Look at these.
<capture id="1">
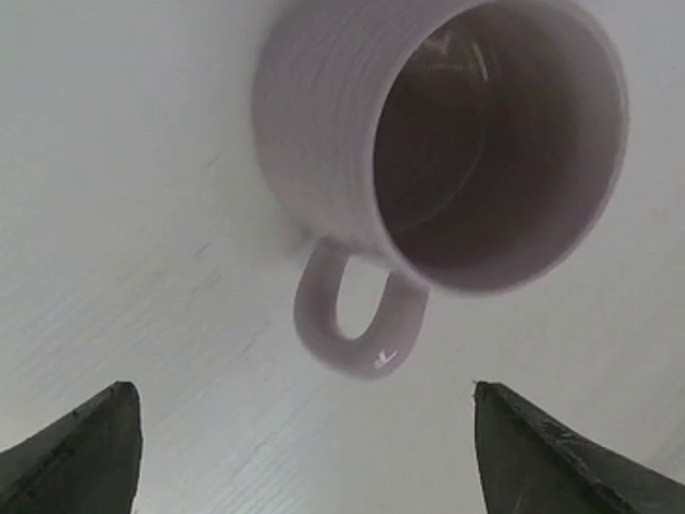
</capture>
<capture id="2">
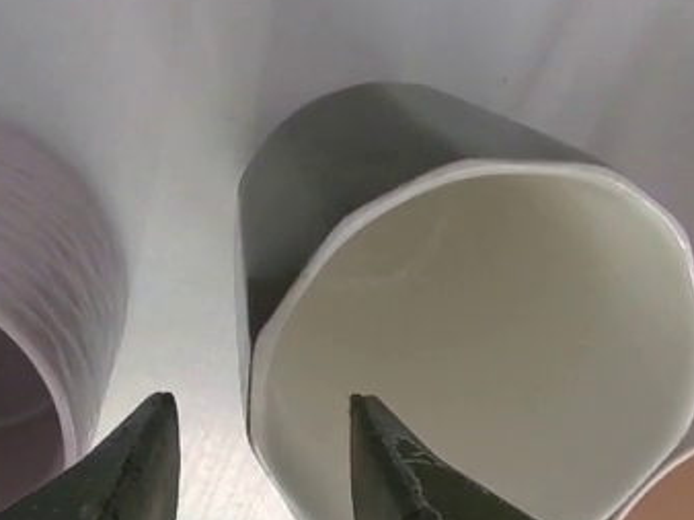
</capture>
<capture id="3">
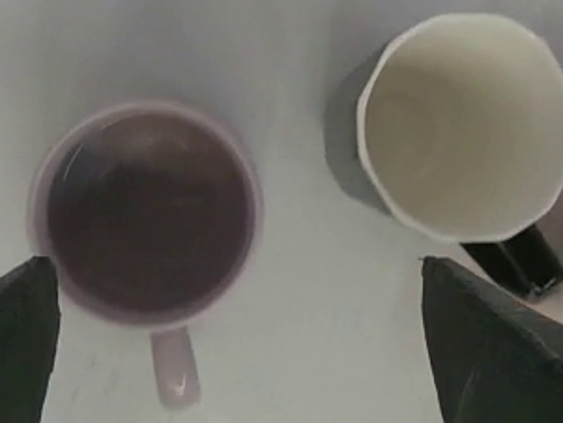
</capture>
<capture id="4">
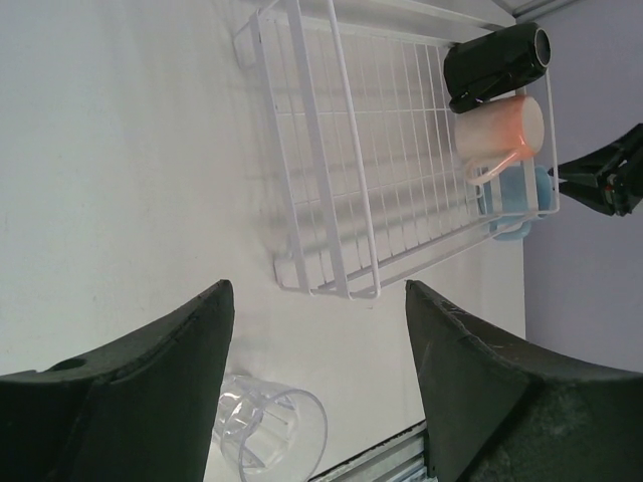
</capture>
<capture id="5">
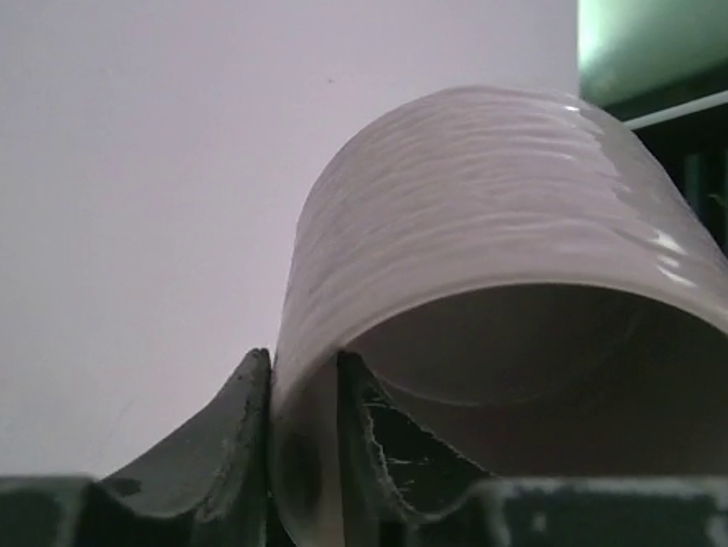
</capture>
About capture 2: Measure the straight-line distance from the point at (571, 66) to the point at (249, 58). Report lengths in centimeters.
Approximately 9.3 cm.
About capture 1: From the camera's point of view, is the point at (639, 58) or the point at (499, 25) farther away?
The point at (639, 58).
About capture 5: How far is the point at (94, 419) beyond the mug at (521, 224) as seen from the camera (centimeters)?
Approximately 62.8 cm.
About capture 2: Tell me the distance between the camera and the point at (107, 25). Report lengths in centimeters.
Approximately 21.1 cm.
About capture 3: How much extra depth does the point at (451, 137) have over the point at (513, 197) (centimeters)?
Approximately 7.2 cm.
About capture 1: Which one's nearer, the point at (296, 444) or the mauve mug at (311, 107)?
The mauve mug at (311, 107).
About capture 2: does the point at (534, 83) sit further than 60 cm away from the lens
No.
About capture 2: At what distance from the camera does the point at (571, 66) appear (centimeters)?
Approximately 24.1 cm.
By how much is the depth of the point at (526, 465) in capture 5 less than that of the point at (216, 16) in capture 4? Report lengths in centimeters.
20.5 cm.
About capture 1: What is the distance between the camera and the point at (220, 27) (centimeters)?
Approximately 25.5 cm.
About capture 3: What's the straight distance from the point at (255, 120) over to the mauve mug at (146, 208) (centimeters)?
Approximately 7.0 cm.
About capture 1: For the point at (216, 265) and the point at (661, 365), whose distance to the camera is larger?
The point at (661, 365).
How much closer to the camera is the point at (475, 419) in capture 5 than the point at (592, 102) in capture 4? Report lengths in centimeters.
56.0 cm.
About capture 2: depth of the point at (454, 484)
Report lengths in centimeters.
Approximately 9.9 cm.
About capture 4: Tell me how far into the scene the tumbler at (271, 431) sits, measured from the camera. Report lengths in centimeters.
Approximately 39.6 cm.
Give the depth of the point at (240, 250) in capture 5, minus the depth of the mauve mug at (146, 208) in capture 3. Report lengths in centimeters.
43.0 cm.
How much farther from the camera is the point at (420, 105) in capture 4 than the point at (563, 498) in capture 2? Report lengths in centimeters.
40.7 cm.
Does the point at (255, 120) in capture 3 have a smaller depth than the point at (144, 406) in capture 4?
No.
